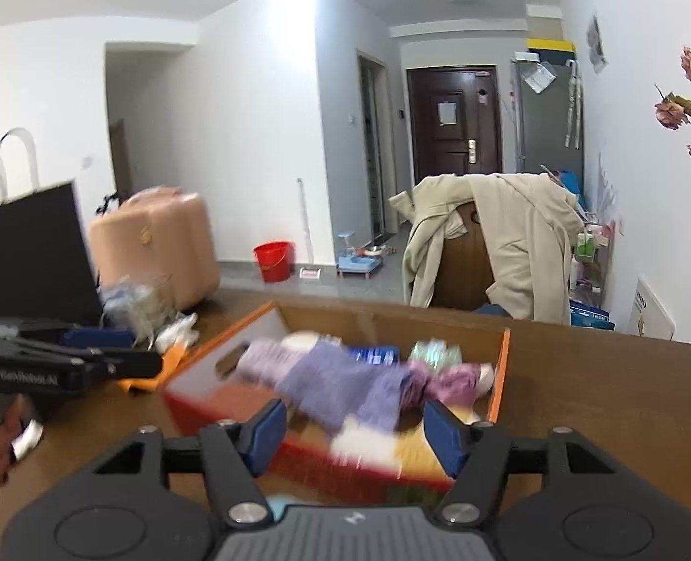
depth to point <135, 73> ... 10.7 feet
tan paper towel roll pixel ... not found
